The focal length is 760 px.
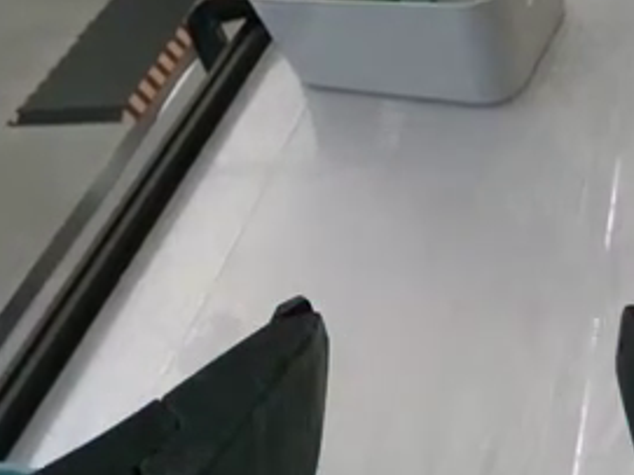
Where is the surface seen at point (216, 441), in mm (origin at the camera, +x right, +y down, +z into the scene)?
(-8, 18, 68)

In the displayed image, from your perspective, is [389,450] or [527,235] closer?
[389,450]

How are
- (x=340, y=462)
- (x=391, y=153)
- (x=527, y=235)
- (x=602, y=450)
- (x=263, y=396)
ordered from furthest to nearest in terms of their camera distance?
(x=391, y=153) > (x=527, y=235) > (x=340, y=462) > (x=602, y=450) > (x=263, y=396)

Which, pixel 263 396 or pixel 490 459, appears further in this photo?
pixel 490 459

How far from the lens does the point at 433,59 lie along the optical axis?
0.457 metres

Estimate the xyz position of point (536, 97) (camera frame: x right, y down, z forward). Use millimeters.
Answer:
(139, -88, 462)

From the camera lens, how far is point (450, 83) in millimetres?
466

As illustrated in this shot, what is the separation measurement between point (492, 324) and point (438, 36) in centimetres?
17.6

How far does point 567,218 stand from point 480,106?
0.371ft

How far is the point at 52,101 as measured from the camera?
7.938ft

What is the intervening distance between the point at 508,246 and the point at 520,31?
0.138 m

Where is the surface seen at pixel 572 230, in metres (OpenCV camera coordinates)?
(0.135, -0.004, 0.387)

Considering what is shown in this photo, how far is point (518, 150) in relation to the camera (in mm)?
437

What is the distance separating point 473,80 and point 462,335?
169mm

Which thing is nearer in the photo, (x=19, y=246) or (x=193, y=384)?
(x=193, y=384)

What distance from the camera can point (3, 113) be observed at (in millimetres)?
2491

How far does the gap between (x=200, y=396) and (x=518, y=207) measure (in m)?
0.355

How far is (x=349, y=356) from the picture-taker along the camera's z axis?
385mm

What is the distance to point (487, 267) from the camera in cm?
39.0

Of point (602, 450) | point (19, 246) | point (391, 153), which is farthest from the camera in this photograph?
point (19, 246)

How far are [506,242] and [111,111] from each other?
202.8 centimetres

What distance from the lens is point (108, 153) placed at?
84.00 inches

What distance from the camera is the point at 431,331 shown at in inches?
14.87
